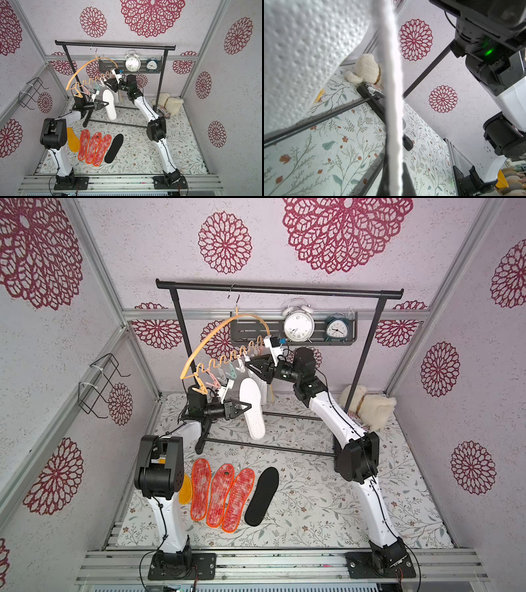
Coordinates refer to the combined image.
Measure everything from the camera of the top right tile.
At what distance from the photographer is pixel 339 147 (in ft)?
1.009

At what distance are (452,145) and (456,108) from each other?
0.244 m

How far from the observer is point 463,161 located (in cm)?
80.2

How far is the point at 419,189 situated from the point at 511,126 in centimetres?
31.4

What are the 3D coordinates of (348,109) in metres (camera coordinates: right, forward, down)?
(-0.141, 0.393, 0.033)

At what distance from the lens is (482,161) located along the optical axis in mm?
470

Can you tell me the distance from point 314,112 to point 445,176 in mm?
343

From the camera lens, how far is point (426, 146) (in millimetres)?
582

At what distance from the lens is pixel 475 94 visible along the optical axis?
0.751 metres

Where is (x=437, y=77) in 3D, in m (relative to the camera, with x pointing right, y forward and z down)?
(0.262, 0.774, -0.119)

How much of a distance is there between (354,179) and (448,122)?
719 millimetres

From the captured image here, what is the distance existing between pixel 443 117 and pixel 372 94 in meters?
0.542

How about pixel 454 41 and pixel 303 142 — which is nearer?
pixel 454 41

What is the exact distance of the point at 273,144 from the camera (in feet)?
0.767

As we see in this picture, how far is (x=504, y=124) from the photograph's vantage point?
0.355 m

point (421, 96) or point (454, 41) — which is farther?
point (421, 96)

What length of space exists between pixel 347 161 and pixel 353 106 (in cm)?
16.1

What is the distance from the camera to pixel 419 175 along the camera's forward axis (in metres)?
0.416

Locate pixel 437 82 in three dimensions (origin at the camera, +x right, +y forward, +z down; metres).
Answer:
(0.266, 0.780, -0.093)

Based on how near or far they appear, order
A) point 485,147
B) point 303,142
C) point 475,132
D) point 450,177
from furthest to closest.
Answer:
point 475,132 → point 450,177 → point 485,147 → point 303,142

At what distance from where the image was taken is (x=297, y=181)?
0.222m

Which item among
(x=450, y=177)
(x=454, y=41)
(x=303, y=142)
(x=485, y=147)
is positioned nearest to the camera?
(x=454, y=41)

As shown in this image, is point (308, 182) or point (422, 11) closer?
point (308, 182)
